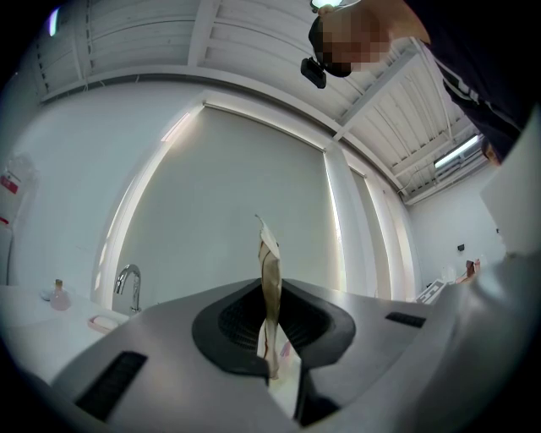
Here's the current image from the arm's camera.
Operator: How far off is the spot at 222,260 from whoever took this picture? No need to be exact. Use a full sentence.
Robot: Seen from the camera, the spot at 222,260 lies at a depth of 64 cm.
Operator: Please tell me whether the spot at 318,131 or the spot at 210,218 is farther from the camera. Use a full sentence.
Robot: Measured from the camera, the farther of the spot at 318,131 and the spot at 210,218 is the spot at 318,131.
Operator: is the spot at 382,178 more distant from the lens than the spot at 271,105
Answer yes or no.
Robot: Yes.
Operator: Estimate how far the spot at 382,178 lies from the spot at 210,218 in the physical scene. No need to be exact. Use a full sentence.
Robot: The distance from the spot at 210,218 to the spot at 382,178 is 293 cm.
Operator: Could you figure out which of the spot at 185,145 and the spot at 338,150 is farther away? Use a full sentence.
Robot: In this photo, of the spot at 185,145 and the spot at 338,150, the more distant one is the spot at 338,150.
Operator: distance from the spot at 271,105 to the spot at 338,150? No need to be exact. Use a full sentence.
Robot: The real-world distance between the spot at 271,105 and the spot at 338,150 is approximately 102 cm.
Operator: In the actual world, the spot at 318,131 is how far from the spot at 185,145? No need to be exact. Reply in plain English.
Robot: Straight-line distance, the spot at 318,131 to the spot at 185,145: 148 cm.
